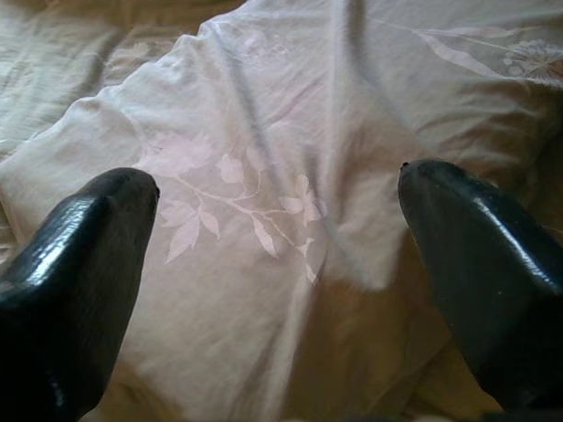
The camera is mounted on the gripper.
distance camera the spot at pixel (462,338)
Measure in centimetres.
7.6
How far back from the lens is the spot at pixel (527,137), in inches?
10.3
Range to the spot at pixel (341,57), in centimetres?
28.7
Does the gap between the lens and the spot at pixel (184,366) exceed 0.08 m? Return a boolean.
True
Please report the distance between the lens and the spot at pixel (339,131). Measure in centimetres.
24.2
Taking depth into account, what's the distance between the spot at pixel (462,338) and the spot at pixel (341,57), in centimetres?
25.7
